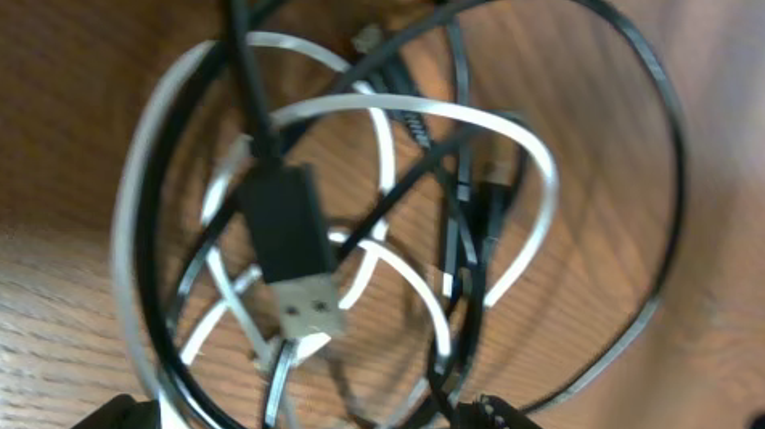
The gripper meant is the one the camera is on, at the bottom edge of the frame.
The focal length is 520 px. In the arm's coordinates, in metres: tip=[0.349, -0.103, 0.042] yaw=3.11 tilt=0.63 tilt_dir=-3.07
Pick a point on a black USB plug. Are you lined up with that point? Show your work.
Black USB plug: at (278, 200)
Spot straight below the gripper: (191, 312)
Error right in the image ≈ 0.008 m
Error up in the image ≈ 0.036 m
Image right, in the arm's axes = (cos(yaw), sin(yaw)) = (cos(3.11), sin(3.11)) = (-1.000, 0.032)
Image up, in the arm's axes = (-sin(yaw), cos(yaw)) = (-0.032, -1.000)
Move = error right × image right + error up × image up = 0.008 × (-1.000, 0.032) + 0.036 × (-0.032, -1.000) = (-0.009, -0.036) m
New position = tip + move = (0.349, -0.103) + (-0.009, -0.036) = (0.340, -0.139) m
Length of the move = √((-0.009)² + (-0.036)²) = 0.037 m
Lined up (within 0.02 m)? 0.037 ≥ 0.02, so no
